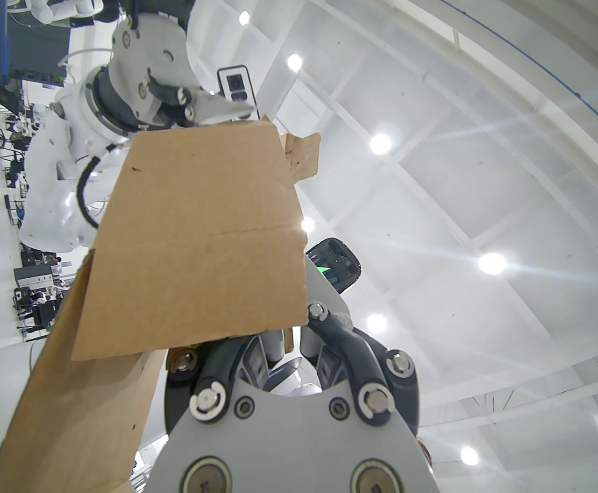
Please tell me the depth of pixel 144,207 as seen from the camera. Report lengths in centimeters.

Around 8.1 centimeters.

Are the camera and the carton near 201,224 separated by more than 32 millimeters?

Yes.

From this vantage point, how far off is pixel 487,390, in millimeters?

Around 4010 millimeters.

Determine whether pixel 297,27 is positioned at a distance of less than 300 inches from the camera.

Yes.

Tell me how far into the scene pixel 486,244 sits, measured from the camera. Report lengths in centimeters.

Around 384.2 centimeters.

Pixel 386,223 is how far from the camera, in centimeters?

Around 472.6 centimeters.

